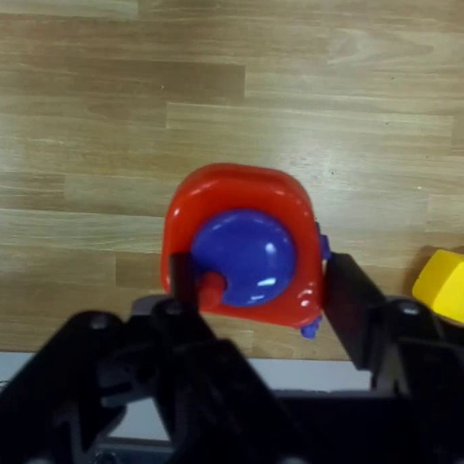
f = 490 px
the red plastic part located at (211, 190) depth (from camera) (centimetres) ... 15.9
